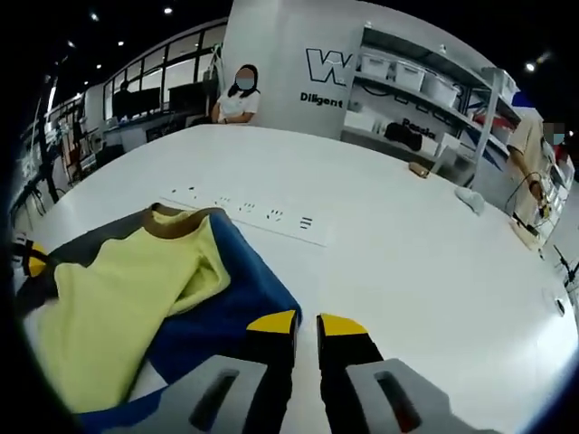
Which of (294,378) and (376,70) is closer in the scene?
(294,378)

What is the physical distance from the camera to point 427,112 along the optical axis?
1.641m

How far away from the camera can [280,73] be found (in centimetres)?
178.2

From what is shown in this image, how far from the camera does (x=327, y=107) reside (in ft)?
6.423

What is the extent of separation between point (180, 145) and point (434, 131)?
2.601 m

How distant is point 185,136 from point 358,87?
2.037m

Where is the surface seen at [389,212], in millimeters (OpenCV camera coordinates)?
(159, -25, 315)

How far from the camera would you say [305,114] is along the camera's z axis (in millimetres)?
2066

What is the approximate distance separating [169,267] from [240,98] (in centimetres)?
186.5

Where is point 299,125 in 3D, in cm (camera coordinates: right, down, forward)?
(-0.5, -127.6, 216.1)

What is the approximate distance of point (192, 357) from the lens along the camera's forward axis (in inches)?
3.76

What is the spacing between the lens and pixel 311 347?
0.131 meters

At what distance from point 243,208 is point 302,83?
232.0cm

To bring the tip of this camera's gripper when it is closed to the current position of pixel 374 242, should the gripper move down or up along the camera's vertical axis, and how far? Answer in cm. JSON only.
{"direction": "up", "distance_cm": 3.4}

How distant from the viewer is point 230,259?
0.159 metres

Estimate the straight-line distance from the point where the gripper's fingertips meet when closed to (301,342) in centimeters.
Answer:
4.0

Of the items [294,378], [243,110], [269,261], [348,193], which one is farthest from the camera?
[243,110]

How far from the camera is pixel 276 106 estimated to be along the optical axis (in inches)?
81.12

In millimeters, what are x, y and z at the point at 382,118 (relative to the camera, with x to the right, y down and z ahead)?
(776, -1025, 1485)

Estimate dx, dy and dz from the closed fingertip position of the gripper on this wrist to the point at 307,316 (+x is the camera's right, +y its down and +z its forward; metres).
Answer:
(-0.005, 0.023, 0.026)

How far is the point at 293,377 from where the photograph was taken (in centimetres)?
11.0

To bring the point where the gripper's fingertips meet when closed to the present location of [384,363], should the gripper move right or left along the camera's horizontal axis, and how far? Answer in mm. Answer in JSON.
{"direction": "right", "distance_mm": 21}

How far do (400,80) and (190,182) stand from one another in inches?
72.38

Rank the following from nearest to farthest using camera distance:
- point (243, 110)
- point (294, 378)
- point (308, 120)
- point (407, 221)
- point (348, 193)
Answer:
point (294, 378) < point (407, 221) < point (348, 193) < point (243, 110) < point (308, 120)

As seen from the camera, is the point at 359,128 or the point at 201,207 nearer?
the point at 201,207

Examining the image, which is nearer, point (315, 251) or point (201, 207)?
point (315, 251)

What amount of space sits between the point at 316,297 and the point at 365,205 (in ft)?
0.676
